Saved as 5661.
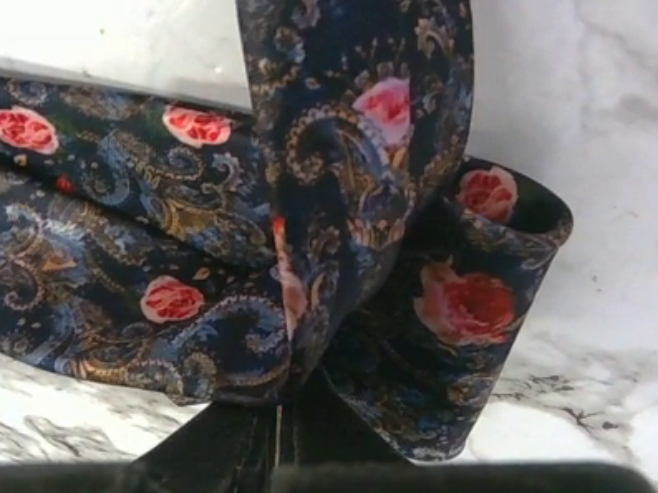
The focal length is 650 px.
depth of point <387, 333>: 12.1 centimetres
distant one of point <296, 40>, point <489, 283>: Point <489, 283>
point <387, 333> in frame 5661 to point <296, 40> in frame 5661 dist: 6.1 centimetres
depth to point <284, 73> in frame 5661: 7.9 centimetres
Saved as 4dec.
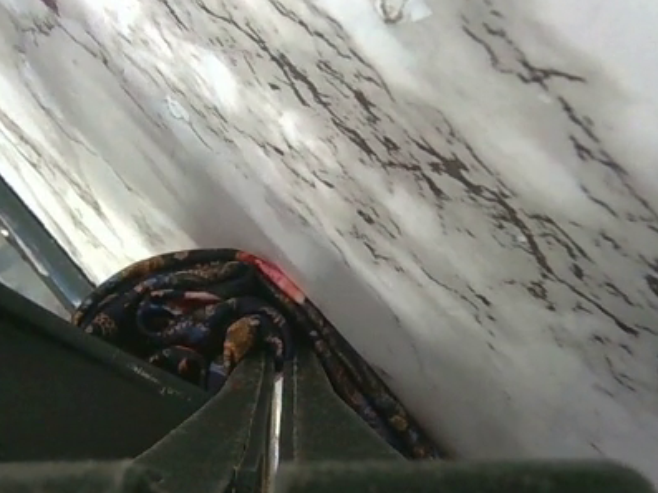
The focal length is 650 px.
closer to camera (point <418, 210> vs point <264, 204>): Point <418, 210>
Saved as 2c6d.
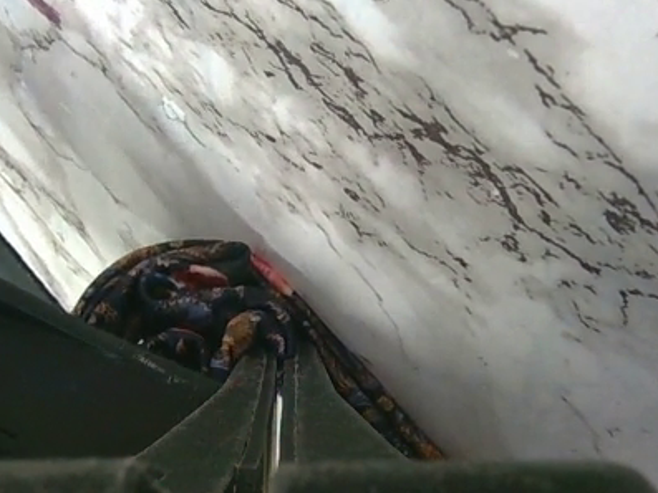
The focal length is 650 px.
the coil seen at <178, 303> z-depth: 13.3 centimetres
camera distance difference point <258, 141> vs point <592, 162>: 4.6 centimetres
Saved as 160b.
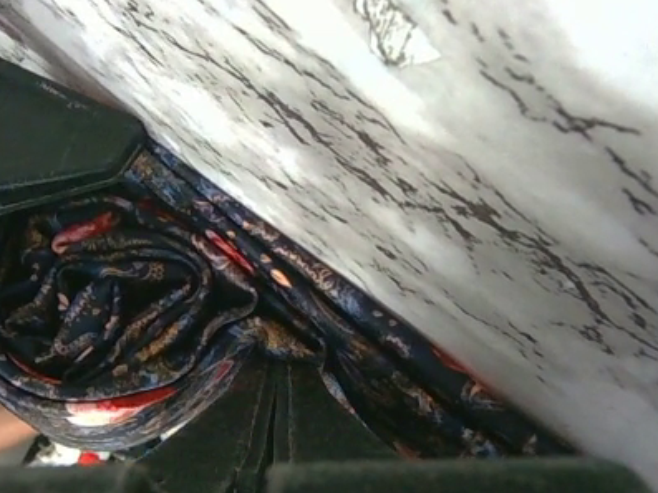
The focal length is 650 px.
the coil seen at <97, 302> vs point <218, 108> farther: The coil seen at <97, 302>
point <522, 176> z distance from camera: 6.1 centimetres
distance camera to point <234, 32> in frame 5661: 10.8 centimetres
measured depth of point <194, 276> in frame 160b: 12.5 centimetres
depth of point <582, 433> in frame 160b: 9.2 centimetres
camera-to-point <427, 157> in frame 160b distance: 6.9 centimetres
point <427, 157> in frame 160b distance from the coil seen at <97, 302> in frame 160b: 8.0 centimetres
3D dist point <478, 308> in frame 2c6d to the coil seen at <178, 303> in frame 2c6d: 6.3 centimetres
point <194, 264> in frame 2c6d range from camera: 14.0 centimetres
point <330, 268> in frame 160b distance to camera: 11.0 centimetres
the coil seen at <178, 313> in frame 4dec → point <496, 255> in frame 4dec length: 7.5 centimetres
